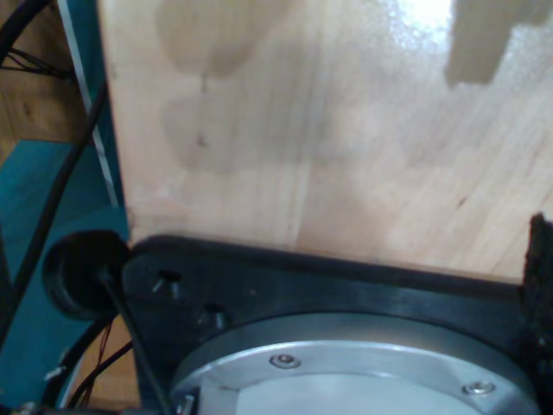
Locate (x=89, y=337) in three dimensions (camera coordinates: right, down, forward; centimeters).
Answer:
(-8.1, 5.5, 23.2)

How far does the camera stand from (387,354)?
13.7 centimetres

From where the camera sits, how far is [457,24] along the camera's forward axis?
0.093m

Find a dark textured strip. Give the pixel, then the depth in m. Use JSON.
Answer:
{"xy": [540, 285], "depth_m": 0.124}

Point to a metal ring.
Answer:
(346, 364)

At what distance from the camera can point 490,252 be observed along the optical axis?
0.432ft

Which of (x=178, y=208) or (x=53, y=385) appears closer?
(x=178, y=208)

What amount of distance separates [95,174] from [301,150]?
1048mm

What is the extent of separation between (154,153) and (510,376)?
0.109 metres

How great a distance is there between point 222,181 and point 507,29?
0.216 feet

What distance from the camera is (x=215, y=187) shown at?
0.124 m

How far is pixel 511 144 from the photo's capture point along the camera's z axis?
109 millimetres

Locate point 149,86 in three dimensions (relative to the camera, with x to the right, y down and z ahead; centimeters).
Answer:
(-2.5, -2.5, 10.7)

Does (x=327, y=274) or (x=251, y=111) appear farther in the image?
(x=327, y=274)

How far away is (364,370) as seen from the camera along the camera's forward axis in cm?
14.2

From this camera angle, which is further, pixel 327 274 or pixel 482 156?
pixel 327 274

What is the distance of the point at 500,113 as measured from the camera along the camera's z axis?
10.4 cm

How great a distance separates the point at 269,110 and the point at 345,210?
0.107 feet

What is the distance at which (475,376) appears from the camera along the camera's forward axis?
0.470 ft
